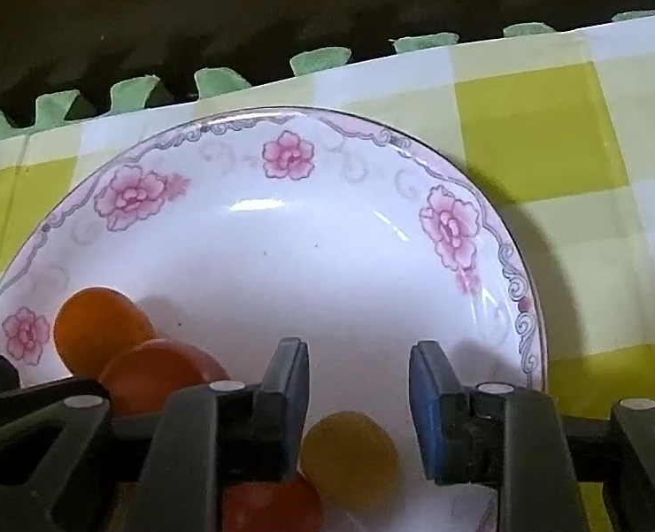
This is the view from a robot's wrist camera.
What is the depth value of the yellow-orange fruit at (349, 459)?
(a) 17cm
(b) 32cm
a
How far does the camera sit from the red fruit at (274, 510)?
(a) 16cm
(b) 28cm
a
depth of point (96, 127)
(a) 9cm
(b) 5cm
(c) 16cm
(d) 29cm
d
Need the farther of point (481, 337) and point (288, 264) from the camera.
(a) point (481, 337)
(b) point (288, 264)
b
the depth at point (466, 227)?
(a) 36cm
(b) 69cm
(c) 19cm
c
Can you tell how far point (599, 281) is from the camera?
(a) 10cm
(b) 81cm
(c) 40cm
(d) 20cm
d
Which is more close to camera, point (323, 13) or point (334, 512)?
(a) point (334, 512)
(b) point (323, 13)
a
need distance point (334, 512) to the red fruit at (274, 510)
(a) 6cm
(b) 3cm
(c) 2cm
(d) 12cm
c
